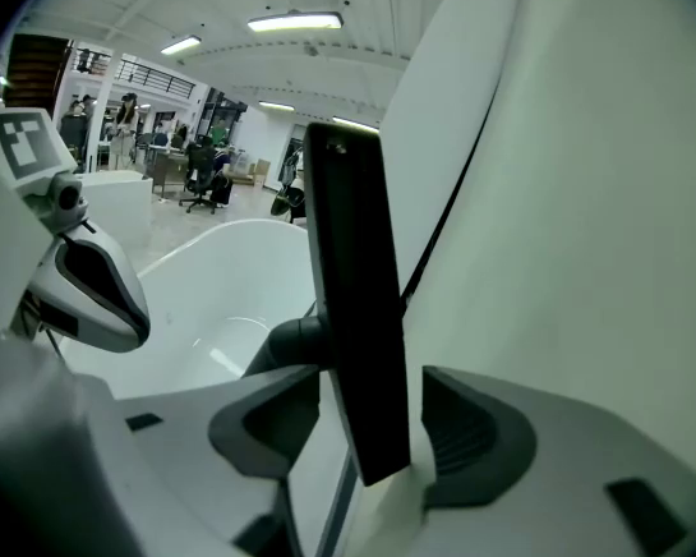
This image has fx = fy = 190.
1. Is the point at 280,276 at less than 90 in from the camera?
yes
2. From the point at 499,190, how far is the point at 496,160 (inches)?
2.7
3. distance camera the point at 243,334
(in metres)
0.959
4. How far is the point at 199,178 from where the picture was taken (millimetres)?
2264
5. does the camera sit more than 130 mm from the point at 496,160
yes
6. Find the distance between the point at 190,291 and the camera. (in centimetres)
76.7
